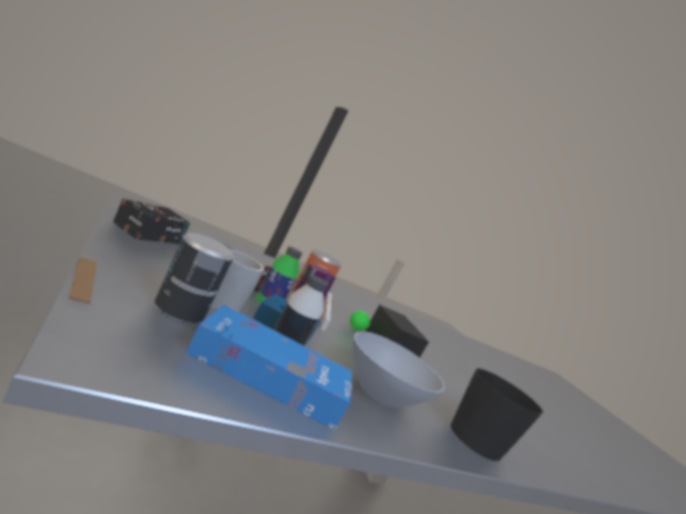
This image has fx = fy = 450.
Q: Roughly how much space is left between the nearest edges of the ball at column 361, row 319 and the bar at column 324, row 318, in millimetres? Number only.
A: 49
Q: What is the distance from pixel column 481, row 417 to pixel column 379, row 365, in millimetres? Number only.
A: 189
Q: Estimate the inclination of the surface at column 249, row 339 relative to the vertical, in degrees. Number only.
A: 89
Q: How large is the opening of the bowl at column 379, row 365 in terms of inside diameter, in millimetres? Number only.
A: 156
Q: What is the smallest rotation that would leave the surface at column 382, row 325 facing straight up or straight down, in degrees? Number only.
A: 90
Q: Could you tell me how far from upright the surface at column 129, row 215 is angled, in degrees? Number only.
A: 1
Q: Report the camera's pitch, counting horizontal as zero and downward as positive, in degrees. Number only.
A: 8
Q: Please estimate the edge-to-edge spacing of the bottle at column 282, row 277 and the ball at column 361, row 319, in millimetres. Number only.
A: 172
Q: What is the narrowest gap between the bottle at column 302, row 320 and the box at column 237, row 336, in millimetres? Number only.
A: 27
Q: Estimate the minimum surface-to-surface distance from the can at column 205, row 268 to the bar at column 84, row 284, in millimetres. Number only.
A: 79
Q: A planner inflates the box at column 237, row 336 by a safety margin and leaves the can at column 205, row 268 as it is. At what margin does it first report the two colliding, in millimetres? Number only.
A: 16
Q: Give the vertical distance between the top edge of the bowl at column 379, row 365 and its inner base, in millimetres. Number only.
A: 61
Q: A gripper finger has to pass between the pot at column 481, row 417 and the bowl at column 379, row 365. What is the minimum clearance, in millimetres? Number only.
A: 44
